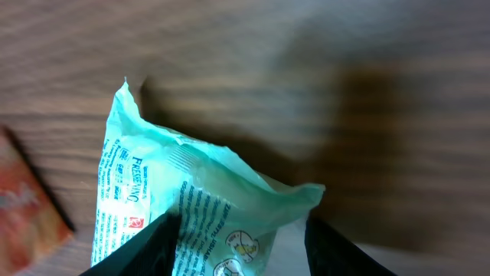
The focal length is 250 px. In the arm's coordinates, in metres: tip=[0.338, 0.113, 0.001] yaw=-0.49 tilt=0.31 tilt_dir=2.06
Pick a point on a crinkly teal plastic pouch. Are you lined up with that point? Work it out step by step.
Crinkly teal plastic pouch: at (167, 172)
Where the gripper would land: (242, 228)
Error right in the picture ≈ -0.027 m
Error up in the picture ≈ 0.022 m
Picture right, in the arm's axes = (cos(yaw), sin(yaw)) = (cos(-0.49), sin(-0.49)) = (0.882, -0.471)
Picture up, in the arm's axes = (-sin(yaw), cos(yaw)) = (0.471, 0.882)
Move = error right · picture right + error up · picture up = -0.027 · (0.882, -0.471) + 0.022 · (0.471, 0.882) = (-0.013, 0.032) m
New position = tip + move = (0.338, 0.113) + (-0.013, 0.032) = (0.325, 0.145) m
Distance to move = √((-0.013)² + 0.032²) = 0.035 m
Lined up (within 0.02 m)? 0.035 ≥ 0.02, so no
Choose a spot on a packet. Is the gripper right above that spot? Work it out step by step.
Packet: at (34, 230)
Where the gripper would land: (242, 228)
Error right in the picture ≈ -0.110 m
Error up in the picture ≈ -0.020 m
Picture right, in the arm's axes = (cos(yaw), sin(yaw)) = (cos(-0.49), sin(-0.49)) = (0.882, -0.471)
Picture up, in the arm's axes = (-sin(yaw), cos(yaw)) = (0.471, 0.882)
Move = error right · picture right + error up · picture up = -0.110 · (0.882, -0.471) + (-0.020) · (0.471, 0.882) = (-0.106, 0.034) m
New position = tip + move = (0.338, 0.113) + (-0.106, 0.034) = (0.232, 0.147) m
Distance to move = √((-0.106)² + 0.034²) = 0.111 m
Lined up (within 0.02 m)? 0.111 ≥ 0.02, so no
